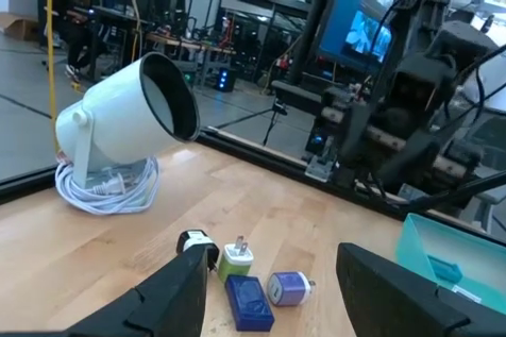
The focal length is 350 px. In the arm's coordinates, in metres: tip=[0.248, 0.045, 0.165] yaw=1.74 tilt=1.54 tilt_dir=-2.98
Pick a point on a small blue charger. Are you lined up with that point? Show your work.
Small blue charger: at (251, 312)
Spot straight below the gripper: below the image
Gap right in the image ≈ 0.046 m
Gap up in the image ≈ 0.164 m
Image right, in the arm's axes = (cos(yaw), sin(yaw)) = (cos(1.74), sin(1.74)) = (-0.168, 0.986)
Image up, in the arm's axes = (-sin(yaw), cos(yaw)) = (-0.986, -0.168)
Move = gap right × image right + gap up × image up = 0.046 × (-0.168, 0.986) + 0.164 × (-0.986, -0.168) = (-0.169, 0.018) m
New position = tip + move = (0.248, 0.045) + (-0.169, 0.018) = (0.079, 0.063) m
Distance to move = √((-0.169)² + 0.018²) = 0.170 m
Lined up (within 0.02 m)? 0.170 ≥ 0.02, so no
